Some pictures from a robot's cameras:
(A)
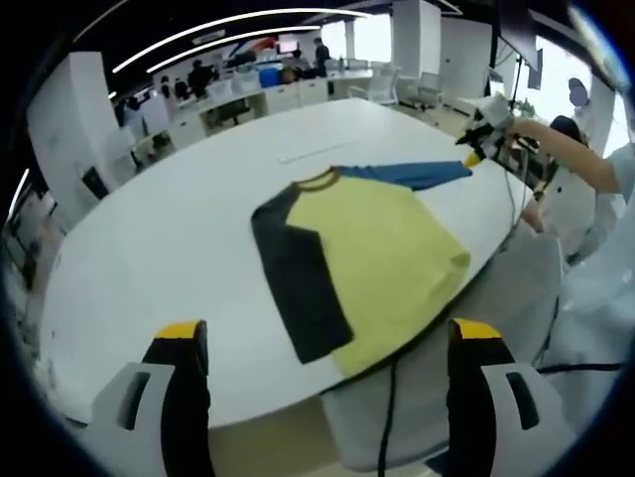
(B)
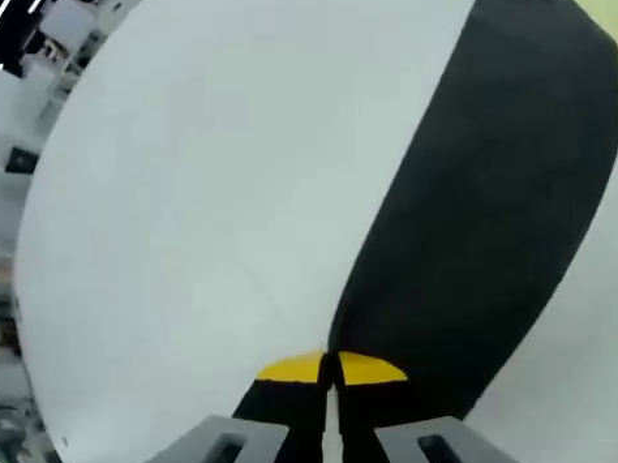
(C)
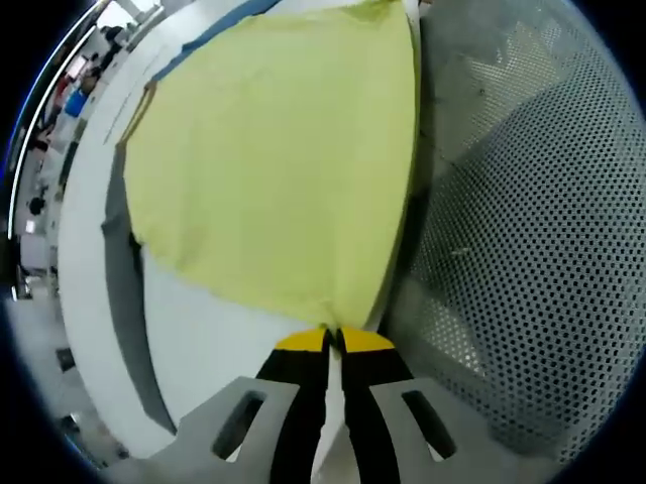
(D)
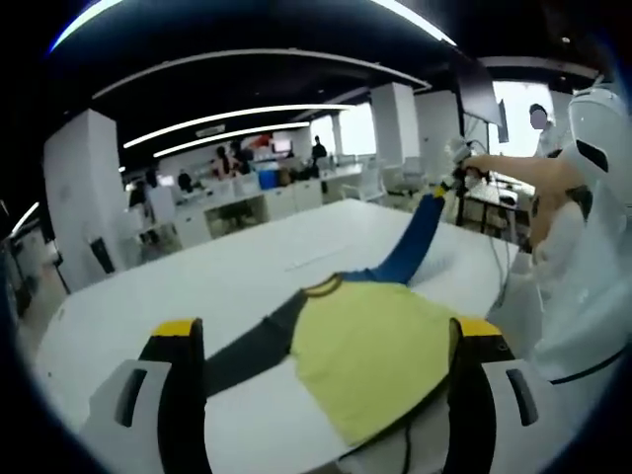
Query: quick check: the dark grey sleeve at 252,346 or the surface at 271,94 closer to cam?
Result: the dark grey sleeve at 252,346
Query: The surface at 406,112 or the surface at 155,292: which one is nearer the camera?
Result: the surface at 155,292
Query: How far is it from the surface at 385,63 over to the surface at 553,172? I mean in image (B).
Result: 120 millimeters
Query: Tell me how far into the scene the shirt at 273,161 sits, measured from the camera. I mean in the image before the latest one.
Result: 145 millimeters
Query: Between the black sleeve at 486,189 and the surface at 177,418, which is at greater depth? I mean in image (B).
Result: the surface at 177,418
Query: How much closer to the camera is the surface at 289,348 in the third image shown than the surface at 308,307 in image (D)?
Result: 438 millimeters
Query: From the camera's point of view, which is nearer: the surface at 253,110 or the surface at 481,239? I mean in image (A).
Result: the surface at 481,239
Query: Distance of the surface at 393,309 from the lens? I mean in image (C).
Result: 131 millimeters
